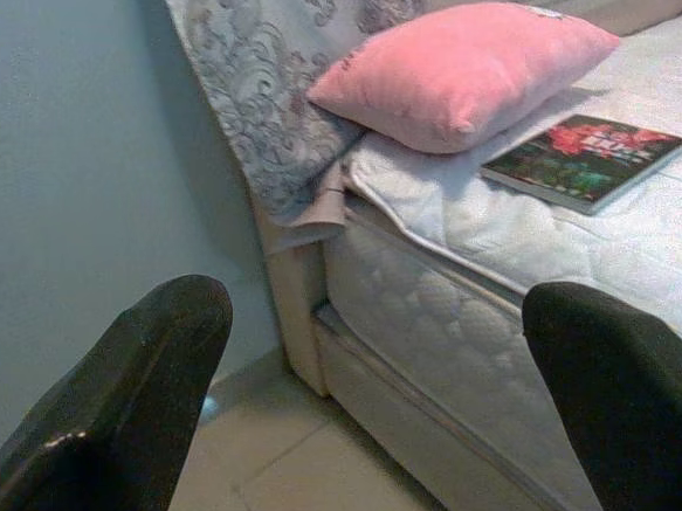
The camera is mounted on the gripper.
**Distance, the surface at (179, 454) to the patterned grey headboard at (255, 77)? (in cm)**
61.7cm

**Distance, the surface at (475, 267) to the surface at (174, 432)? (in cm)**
49.5cm

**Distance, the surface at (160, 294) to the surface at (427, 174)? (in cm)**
54.6cm

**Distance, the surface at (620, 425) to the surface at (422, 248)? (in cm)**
52.2cm

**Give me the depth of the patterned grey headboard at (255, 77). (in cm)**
62.7cm

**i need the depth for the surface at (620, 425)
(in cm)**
7.2cm

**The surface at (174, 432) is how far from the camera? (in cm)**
7.5cm

